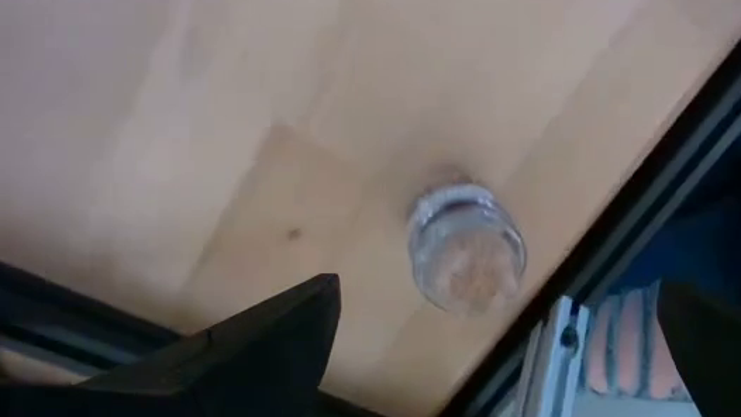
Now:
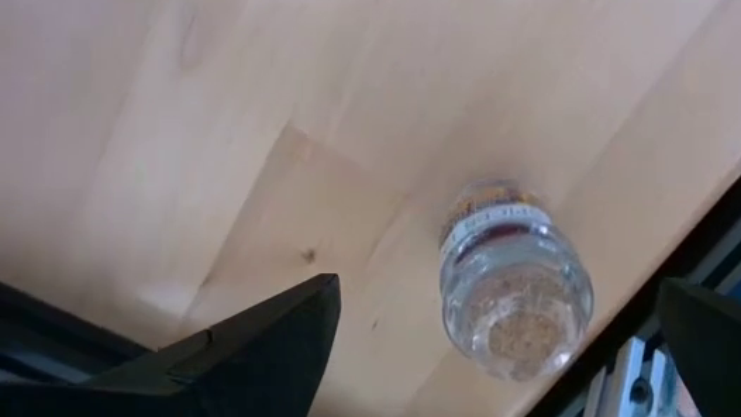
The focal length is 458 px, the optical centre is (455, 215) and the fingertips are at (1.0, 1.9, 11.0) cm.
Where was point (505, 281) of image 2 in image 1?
[461, 242]
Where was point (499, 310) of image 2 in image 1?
[456, 264]
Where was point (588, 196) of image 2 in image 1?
[522, 180]
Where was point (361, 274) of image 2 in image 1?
[340, 246]
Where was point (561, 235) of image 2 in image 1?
[502, 209]
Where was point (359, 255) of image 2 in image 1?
[338, 231]
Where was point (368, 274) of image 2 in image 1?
[346, 246]
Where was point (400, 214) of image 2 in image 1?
[371, 196]
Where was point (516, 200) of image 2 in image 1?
[467, 182]
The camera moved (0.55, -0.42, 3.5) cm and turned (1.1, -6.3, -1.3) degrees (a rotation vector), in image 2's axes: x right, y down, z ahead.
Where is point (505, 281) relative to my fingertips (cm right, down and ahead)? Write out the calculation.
Match in image 1: (461, 242)
Lens distortion: small
Without the rotation = (461, 242) rotated by (-1.1, 6.3, 1.3) degrees = (511, 252)
Shift in y = 252 − 281 = -29 px
Pixels from centre = 252 − 215 = 37 px
Depth = (focal length × move down − pixels from centre × move ahead) / shift = (458 × (-0.42) − 37 × 3.5) / (-29) = (-192.36 − 129.5) / (-29) = -321.86 / (-29) = 11.1 cm
Right of the camera = (x − centre x) × depth / focal length = (505 − 455) × 11.1 / 458 = 1.2 cm
Down from the camera = (y − centre y) × depth / focal length = (281 − 215) × 11.1 / 458 = 1.6 cm
Offset = (right, down, depth) − fingertips = (1.2, 1.6, 11.1) − (1.0, 1.9, 11.0) = (0.2, -0.3, 0.1) cm
Would the fingertips close on that exact spot? yes
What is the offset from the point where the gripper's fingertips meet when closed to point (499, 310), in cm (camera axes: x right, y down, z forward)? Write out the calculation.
Match in image 1: (456, 264)
Lens distortion: small
Without the rotation = (456, 264) rotated by (-1.1, 6.3, 1.3) degrees = (505, 274)
Shift in y = 274 − 310 = -36 px
Pixels from centre = 274 − 215 = 59 px
Depth = (focal length × move down − pixels from centre × move ahead) / shift = (458 × (-0.42) − 59 × 3.5) / (-36) = (-192.36 − 206.5) / (-36) = -398.86 / (-36) = 11.1 cm
Right of the camera = (x − centre x) × depth / focal length = (499 − 455) × 11.1 / 458 = 1.1 cm
Down from the camera = (y − centre y) × depth / focal length = (310 − 215) × 11.1 / 458 = 2.3 cm
Offset = (right, down, depth) − fingertips = (1.1, 2.3, 11.1) − (1.0, 1.9, 11.0) = (0.1, 0.4, 0.1) cm
Would the fingertips close on that exact spot? yes
